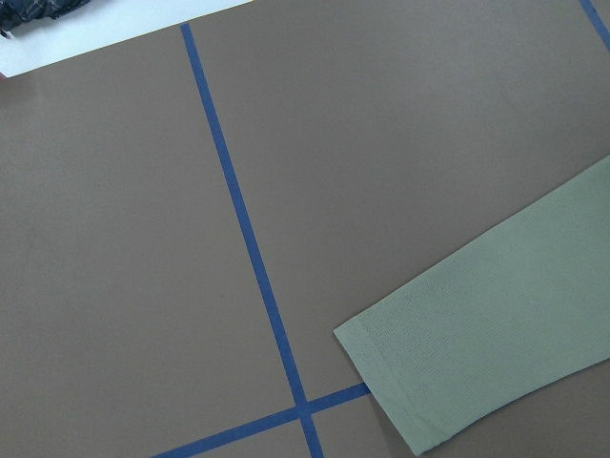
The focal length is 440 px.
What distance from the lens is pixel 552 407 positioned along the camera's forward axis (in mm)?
365

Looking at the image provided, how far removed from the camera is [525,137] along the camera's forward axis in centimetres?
42.2

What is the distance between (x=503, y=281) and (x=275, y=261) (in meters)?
0.202

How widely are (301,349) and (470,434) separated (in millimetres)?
154

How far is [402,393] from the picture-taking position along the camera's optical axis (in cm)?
36.9

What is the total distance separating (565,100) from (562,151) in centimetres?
5.4

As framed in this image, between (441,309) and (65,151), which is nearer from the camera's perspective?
(441,309)

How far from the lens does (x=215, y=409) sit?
1.225 feet

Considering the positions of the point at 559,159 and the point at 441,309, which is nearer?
the point at 441,309

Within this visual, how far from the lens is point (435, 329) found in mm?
383

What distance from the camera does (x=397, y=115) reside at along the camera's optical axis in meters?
0.431

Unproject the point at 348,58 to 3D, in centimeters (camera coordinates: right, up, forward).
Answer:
(4.3, 17.5, 44.8)

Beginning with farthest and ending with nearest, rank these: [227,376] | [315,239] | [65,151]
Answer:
[65,151] → [315,239] → [227,376]

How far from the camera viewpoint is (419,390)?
0.371 meters

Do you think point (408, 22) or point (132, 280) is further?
point (408, 22)

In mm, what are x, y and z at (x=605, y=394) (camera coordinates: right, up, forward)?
(250, -135, 366)

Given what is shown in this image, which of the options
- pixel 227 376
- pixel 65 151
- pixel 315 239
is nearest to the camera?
pixel 227 376

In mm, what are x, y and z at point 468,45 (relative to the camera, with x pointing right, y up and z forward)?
(164, 188, 447)

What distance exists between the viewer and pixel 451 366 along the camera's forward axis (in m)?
0.375

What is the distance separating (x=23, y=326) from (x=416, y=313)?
1.144 ft

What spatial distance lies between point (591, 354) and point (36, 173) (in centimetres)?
53.1

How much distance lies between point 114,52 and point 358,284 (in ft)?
1.126

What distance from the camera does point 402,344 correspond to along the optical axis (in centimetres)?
38.0
